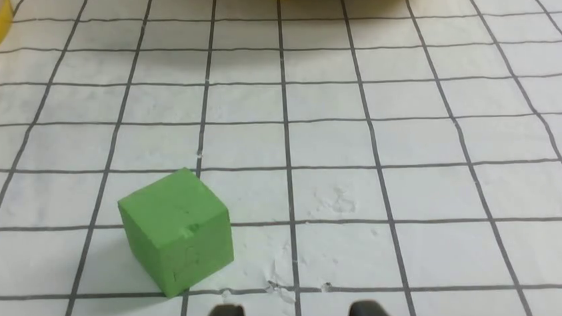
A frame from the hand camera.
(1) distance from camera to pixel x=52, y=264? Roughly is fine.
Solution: Close to 11 in.
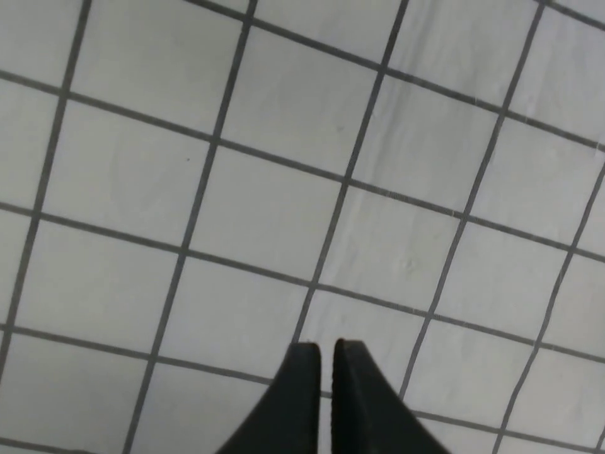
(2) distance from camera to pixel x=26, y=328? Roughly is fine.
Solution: Close to 8 in.
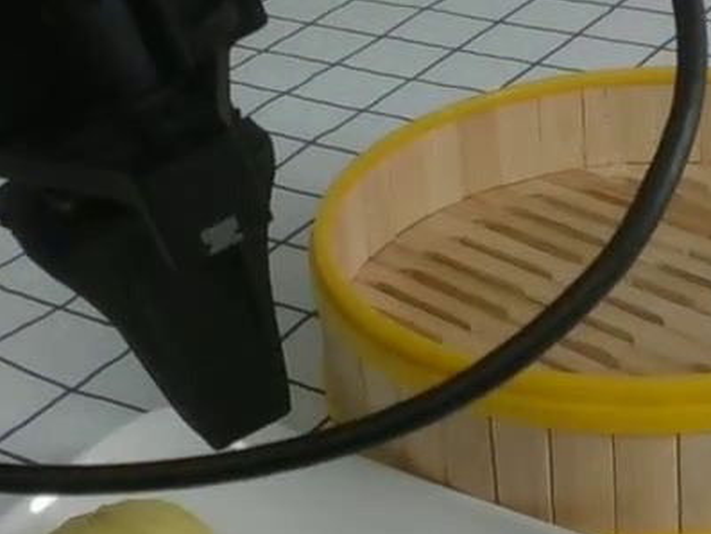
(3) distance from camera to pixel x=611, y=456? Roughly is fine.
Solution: Close to 17 in.
